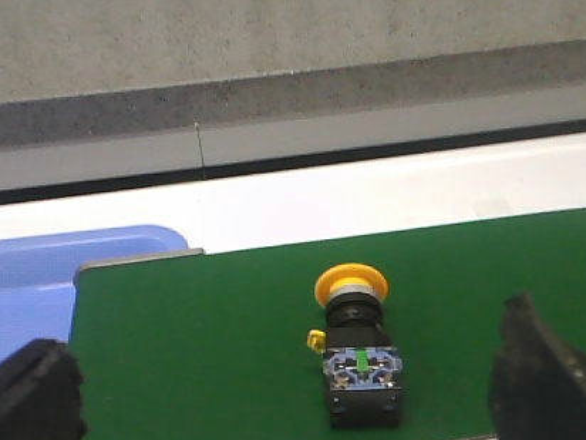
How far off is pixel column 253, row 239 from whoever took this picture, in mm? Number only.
542
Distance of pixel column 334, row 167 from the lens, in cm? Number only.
61.1
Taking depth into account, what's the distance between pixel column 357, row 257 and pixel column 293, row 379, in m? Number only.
0.096
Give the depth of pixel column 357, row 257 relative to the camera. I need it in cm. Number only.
41.7
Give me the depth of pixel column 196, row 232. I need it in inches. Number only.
21.7
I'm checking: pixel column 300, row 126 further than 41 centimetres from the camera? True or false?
True
